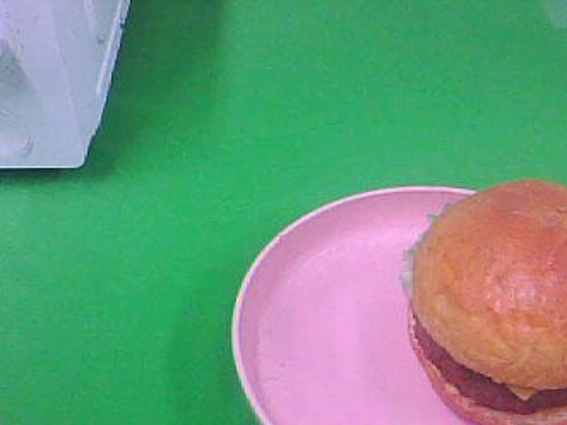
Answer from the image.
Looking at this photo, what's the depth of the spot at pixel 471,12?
0.663 m
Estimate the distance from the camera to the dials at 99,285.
I can't find the dials in this picture.
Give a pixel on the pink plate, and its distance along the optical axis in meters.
329,374, 0.420 m
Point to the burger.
533,297
